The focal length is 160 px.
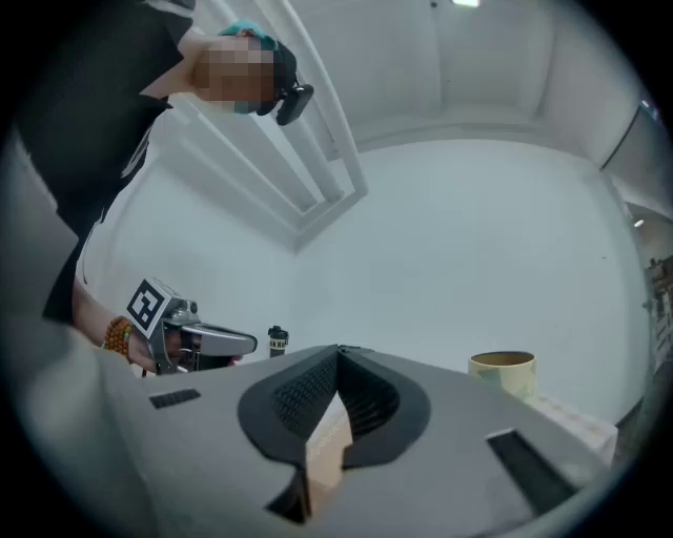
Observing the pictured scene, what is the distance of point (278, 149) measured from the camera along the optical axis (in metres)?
0.757

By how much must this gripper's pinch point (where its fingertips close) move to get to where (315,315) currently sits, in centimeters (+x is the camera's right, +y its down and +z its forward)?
(-12.5, 24.0, 81.1)

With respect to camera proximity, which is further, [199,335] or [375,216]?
[375,216]

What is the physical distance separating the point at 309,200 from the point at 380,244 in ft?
2.092

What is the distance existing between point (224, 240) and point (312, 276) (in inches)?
22.10

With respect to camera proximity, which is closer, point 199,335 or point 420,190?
point 199,335

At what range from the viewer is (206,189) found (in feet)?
1.818

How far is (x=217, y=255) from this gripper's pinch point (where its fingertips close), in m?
0.745

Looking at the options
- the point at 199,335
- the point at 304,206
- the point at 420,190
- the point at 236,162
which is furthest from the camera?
the point at 304,206

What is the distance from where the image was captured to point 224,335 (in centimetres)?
15.7

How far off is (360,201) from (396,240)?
431 mm

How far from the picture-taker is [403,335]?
27.73 inches

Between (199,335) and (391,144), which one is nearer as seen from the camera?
(199,335)

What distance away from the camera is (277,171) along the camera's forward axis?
0.879 meters

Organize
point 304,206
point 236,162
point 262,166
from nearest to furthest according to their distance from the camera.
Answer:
point 236,162 < point 262,166 < point 304,206

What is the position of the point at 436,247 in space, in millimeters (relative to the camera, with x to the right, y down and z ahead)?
(543, -106, 786)

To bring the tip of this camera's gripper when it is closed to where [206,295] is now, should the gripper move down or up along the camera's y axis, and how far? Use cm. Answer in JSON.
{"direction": "down", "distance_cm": 7.0}

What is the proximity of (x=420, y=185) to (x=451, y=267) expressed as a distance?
0.621 meters

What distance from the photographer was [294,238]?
3.749 ft

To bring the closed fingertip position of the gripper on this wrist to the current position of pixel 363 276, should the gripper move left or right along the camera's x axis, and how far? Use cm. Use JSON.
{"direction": "right", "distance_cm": 15.1}

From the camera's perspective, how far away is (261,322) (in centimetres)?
79.9

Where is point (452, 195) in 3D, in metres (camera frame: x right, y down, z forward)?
(0.741, -0.459, 0.845)

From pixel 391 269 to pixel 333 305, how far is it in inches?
15.16

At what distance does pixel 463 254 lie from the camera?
2.346 ft

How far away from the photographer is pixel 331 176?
36.25 inches

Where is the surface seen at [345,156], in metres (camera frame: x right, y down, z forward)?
(0.041, -0.614, 0.773)

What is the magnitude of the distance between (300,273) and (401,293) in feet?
2.180
